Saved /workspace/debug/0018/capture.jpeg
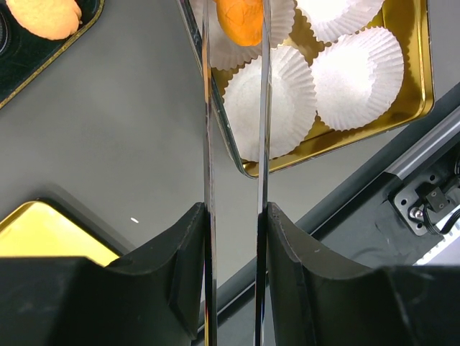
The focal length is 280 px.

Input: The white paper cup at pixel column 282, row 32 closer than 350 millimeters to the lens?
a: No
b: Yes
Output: b
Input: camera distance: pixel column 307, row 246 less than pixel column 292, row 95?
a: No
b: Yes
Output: b
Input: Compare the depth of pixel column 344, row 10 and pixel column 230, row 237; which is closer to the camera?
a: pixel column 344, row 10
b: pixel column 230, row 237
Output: a
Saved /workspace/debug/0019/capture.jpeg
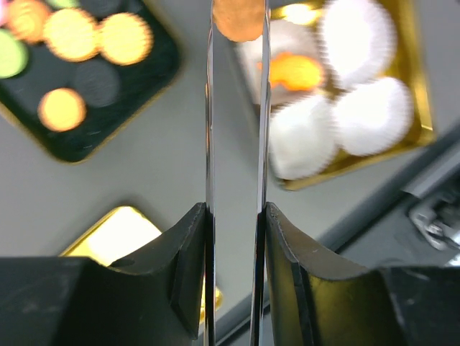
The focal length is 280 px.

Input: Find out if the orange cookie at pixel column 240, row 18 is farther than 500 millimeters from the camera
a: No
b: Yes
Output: a
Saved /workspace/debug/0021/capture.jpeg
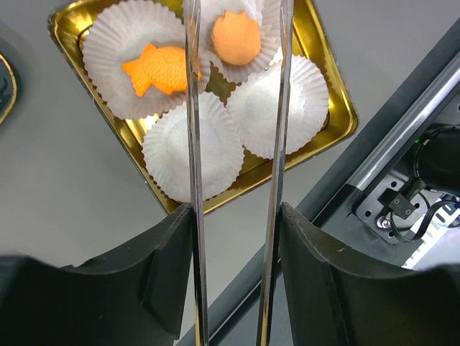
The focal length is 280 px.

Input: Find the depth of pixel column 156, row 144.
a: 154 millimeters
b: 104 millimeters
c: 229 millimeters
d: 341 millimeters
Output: c
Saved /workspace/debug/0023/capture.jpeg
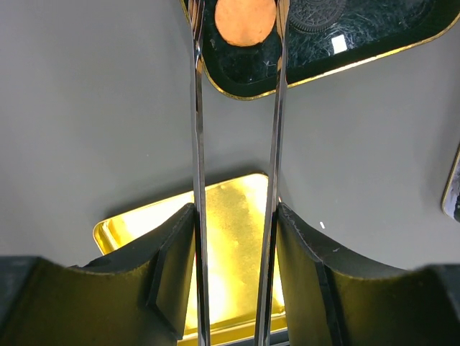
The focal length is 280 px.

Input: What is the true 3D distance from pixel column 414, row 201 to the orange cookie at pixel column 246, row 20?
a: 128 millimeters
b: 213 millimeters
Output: b
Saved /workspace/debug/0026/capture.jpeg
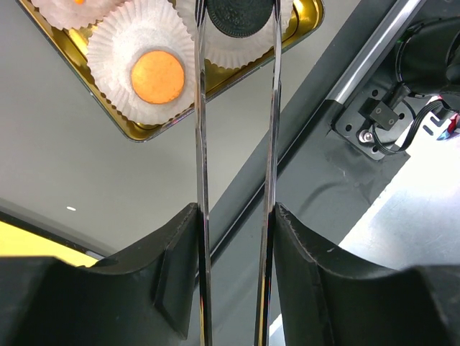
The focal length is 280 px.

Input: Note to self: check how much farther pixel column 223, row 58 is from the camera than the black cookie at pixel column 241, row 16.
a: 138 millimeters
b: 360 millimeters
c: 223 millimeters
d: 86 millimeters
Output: d
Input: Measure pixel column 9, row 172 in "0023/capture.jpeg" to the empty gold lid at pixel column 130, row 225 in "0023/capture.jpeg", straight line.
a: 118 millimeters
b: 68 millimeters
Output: a
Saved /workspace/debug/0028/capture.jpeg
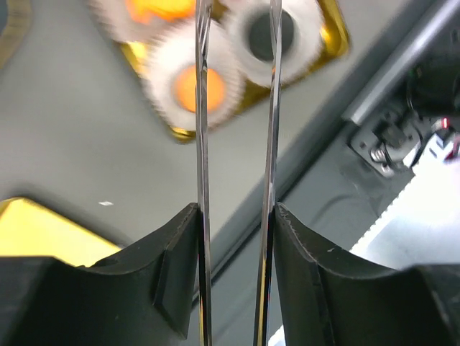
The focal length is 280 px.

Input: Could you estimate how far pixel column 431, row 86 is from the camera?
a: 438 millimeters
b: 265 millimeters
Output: b
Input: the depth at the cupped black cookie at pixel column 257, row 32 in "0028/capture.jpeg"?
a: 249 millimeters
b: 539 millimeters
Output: a
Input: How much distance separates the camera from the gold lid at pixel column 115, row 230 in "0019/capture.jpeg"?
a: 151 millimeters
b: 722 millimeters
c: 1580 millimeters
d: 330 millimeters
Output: d
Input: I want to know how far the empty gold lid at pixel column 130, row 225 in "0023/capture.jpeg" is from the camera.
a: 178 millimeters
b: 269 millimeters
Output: b
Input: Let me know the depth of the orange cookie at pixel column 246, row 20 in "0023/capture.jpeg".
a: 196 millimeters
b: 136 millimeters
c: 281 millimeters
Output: a
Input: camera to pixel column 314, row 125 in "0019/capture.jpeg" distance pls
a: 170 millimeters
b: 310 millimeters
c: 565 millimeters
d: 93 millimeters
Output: b
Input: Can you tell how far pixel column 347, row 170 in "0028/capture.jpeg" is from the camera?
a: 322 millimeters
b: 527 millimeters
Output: a
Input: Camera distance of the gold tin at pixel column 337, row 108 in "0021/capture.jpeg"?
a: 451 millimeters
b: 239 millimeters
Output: b
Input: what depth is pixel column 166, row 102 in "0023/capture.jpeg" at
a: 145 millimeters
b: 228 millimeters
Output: b
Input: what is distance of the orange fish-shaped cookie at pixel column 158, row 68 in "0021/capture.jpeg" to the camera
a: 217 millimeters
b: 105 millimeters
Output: a
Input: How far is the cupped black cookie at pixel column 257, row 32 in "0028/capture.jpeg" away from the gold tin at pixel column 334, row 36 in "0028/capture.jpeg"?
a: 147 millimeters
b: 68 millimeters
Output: b
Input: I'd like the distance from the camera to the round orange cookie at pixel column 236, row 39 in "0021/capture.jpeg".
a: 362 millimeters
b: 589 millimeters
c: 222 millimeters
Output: c
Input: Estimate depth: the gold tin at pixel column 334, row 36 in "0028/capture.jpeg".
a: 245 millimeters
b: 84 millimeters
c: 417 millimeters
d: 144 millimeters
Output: a
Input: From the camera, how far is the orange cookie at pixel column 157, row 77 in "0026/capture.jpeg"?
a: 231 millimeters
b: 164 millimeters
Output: a
